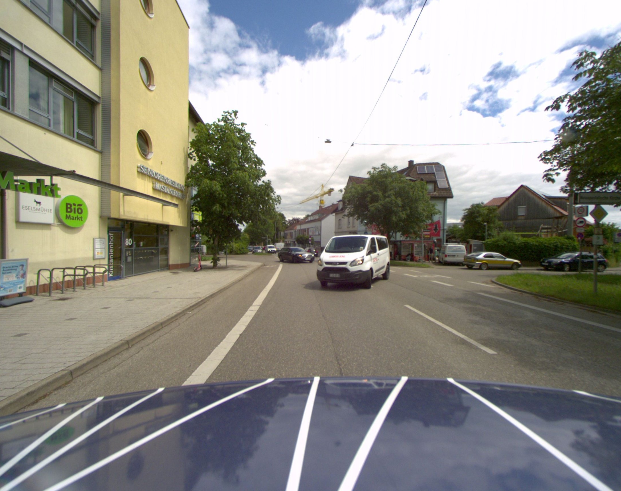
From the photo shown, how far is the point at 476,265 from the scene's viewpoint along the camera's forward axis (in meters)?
19.6

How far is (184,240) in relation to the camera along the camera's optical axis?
18.4 metres

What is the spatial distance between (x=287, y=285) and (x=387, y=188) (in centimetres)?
1635

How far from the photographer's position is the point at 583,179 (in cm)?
1311

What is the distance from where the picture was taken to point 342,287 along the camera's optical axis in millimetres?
10315

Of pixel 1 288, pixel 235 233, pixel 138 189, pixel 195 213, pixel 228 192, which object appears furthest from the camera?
pixel 195 213

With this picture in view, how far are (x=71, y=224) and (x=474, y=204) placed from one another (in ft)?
99.8

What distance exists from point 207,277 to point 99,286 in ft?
14.9

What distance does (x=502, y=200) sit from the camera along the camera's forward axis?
3619 cm

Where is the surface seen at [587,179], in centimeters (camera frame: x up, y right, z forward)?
(336, 1408, 1280)

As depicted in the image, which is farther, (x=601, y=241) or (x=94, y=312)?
(x=601, y=241)

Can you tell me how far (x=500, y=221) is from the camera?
3130cm

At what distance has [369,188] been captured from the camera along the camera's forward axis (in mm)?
23311

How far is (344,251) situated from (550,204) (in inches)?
1161

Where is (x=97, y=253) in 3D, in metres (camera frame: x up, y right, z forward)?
(-0.31, -8.31, 10.41)

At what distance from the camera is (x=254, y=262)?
86.9ft

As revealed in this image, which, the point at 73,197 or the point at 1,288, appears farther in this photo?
the point at 73,197

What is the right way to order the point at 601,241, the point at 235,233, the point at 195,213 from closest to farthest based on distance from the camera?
1. the point at 235,233
2. the point at 195,213
3. the point at 601,241

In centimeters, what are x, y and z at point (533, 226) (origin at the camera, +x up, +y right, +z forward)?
(216, 2525, 2860)

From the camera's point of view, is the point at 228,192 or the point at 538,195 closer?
the point at 228,192

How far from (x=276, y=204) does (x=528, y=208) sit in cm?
2929

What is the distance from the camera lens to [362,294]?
8771mm

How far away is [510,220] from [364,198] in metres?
19.2
